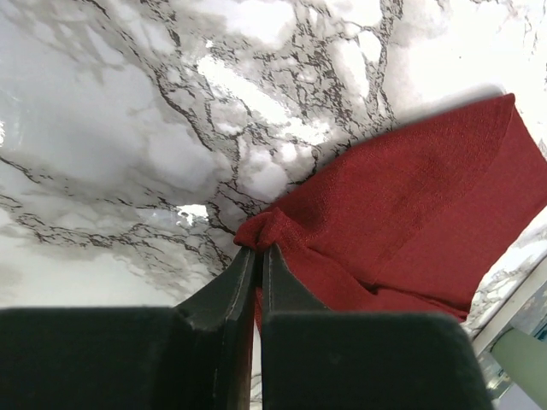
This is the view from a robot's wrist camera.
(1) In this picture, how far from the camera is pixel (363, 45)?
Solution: 6.2 inches.
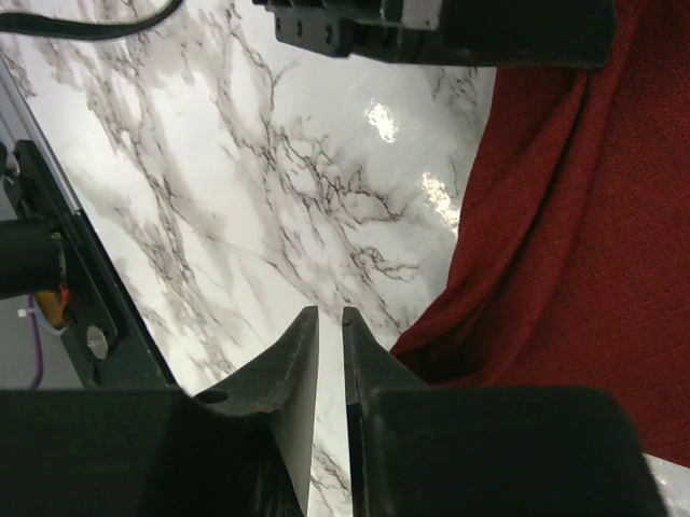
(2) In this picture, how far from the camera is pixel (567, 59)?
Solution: 4.7 inches.
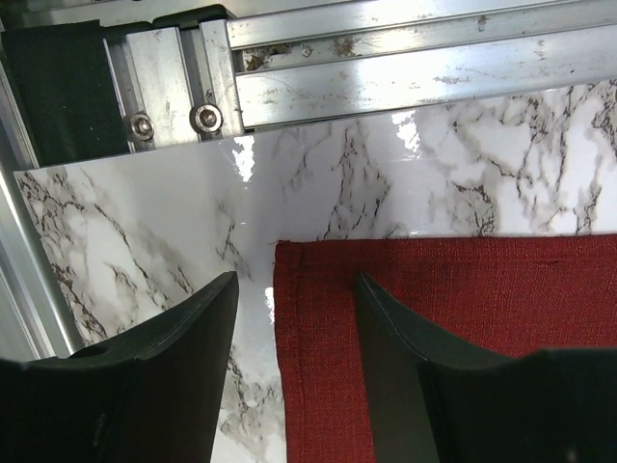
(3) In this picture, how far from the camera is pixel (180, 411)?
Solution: 3.3 inches.
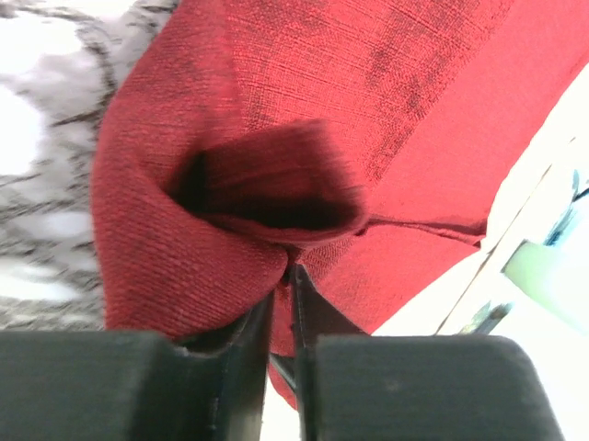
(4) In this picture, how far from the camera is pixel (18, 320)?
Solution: 4.1 inches.
